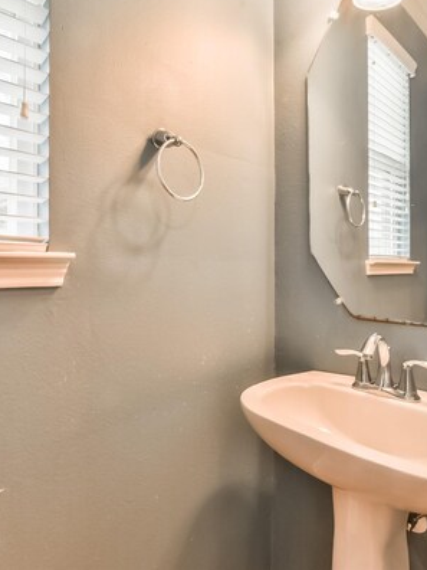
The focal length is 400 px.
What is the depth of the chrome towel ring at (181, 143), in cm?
95.7
